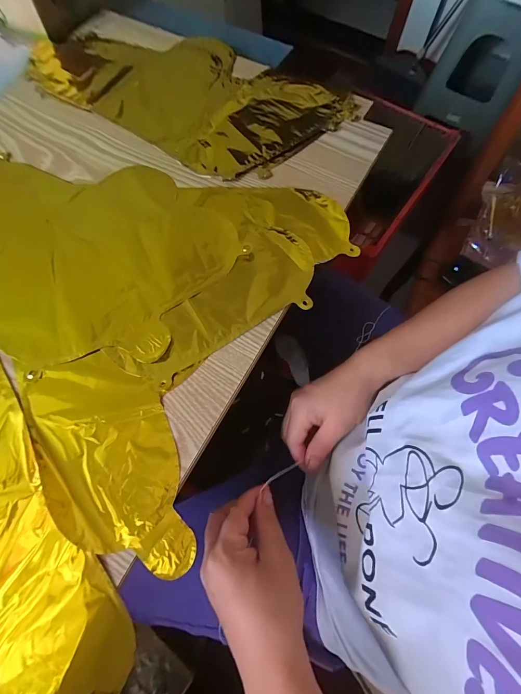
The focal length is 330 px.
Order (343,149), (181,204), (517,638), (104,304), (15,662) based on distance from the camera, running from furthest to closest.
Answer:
(343,149), (181,204), (104,304), (15,662), (517,638)

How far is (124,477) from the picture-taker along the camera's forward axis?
26.5cm

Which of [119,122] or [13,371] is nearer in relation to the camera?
[13,371]

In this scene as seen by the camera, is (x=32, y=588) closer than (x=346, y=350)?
Yes

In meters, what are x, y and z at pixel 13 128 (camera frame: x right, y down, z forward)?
(-0.320, -0.283, 0.428)

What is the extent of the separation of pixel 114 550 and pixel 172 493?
0.178 ft

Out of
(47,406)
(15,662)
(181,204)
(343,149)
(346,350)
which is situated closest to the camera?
(15,662)

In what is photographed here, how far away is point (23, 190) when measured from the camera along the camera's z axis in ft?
1.265

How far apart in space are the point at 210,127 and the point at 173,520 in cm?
45.6

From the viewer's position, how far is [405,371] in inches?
13.47

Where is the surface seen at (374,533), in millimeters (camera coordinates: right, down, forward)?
(85, 139, 245)

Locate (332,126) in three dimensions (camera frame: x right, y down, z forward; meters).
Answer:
(0.093, -0.285, 0.426)

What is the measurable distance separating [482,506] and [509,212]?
0.810 meters

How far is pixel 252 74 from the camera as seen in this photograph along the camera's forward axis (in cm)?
49.7

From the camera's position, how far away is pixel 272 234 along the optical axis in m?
0.358

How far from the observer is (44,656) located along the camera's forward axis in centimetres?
22.2

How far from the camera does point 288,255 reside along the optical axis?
0.347 m

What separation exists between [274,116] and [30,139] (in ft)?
1.032

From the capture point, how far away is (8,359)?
306 mm

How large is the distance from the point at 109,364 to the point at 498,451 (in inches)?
11.87

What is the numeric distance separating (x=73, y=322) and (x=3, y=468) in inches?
5.37

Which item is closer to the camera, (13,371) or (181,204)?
(13,371)

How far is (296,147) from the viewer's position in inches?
16.13
